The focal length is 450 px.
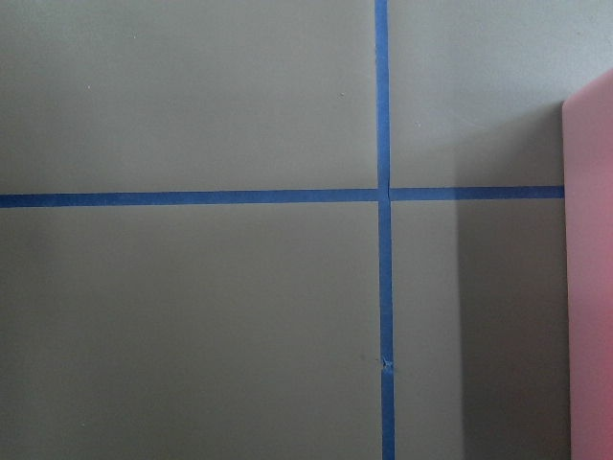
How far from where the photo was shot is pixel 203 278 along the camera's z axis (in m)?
0.352

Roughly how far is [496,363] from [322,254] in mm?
164

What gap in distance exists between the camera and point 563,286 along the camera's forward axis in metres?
0.355

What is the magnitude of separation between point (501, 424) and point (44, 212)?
1.310 feet

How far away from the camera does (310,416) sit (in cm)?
35.4

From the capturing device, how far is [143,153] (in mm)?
351

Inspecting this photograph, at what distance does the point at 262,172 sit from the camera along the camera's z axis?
1.155 ft

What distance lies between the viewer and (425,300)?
1.162 feet

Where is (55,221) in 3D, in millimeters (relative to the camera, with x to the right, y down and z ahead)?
(-198, -8, 350)

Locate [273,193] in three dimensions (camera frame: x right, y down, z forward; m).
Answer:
(-0.026, -0.031, 0.352)

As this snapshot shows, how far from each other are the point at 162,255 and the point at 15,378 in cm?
15.1

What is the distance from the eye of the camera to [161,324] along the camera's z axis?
0.352 metres

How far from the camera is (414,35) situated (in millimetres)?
353

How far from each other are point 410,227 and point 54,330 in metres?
0.293

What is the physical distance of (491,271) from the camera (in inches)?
13.96

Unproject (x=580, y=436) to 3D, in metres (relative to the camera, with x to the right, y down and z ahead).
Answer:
(0.209, 0.156, 0.338)

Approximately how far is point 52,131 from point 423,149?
0.293 m

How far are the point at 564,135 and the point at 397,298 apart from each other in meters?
0.184
